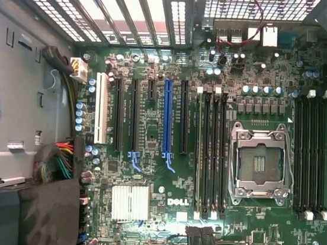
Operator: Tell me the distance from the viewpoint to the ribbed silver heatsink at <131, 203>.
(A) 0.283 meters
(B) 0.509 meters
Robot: (A)
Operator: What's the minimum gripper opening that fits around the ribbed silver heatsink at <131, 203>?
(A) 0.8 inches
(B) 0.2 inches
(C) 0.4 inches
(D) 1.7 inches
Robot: (D)
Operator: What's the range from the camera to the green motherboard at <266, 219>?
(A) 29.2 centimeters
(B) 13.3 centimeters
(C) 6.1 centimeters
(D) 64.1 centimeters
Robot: (A)
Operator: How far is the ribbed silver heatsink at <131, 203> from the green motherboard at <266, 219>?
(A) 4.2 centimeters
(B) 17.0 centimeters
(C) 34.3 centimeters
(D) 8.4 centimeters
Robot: (B)
